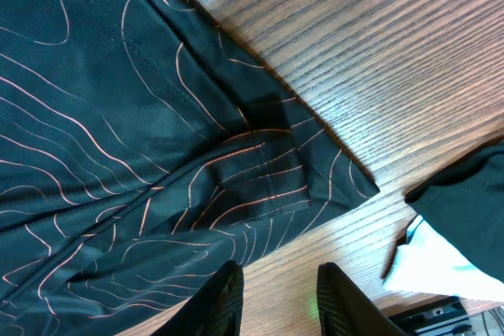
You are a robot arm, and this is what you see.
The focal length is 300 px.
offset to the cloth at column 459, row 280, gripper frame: Right: 16.2 cm, down: 13.4 cm, forward: 13.3 cm
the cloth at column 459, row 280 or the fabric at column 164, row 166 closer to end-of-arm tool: The fabric
